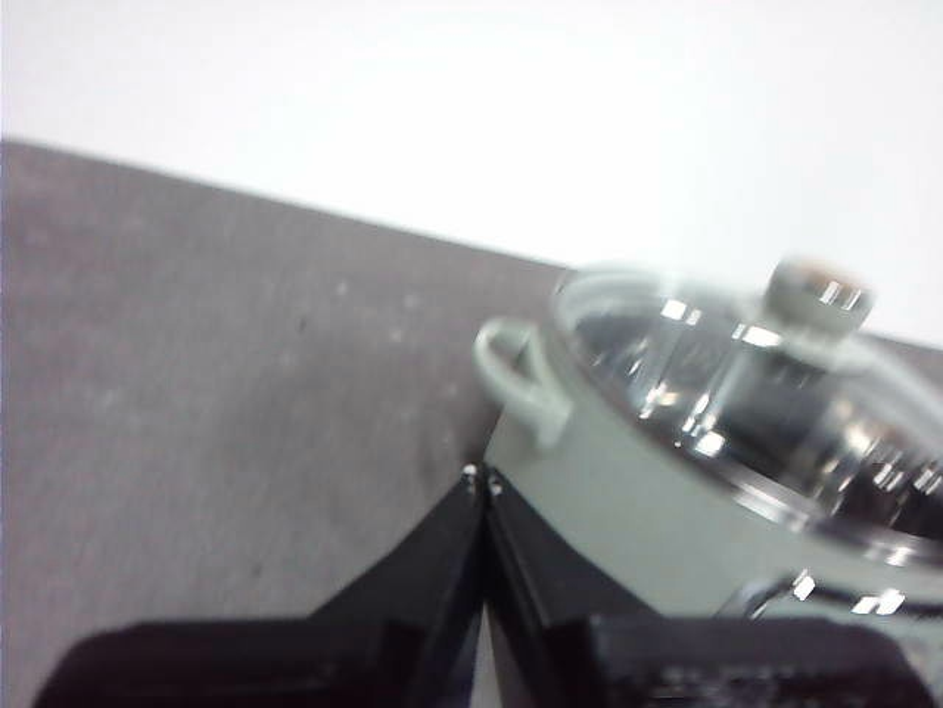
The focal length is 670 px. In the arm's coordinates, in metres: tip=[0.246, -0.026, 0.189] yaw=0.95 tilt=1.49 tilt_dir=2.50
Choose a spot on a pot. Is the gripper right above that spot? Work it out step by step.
Pot: pixel (649, 502)
Where the gripper would land: below the image
Offset right in the image ≈ 0.087 m
Offset up in the image ≈ 0.105 m
Image right, in the arm's axes = (cos(yaw), sin(yaw)) = (cos(0.95), sin(0.95)) = (0.582, 0.813)
Image up, in the arm's axes = (-sin(yaw), cos(yaw)) = (-0.813, 0.582)
Move = offset right × image right + offset up × image up = 0.087 × (0.582, 0.813) + 0.105 × (-0.813, 0.582) = (-0.035, 0.132) m
Target = tip + move = (0.246, -0.026) + (-0.035, 0.132) = (0.211, 0.106) m
Length of the move = √((-0.035)² + 0.132²) = 0.137 m
Lined up (within 0.02 m)? 0.137 ≥ 0.02, so no
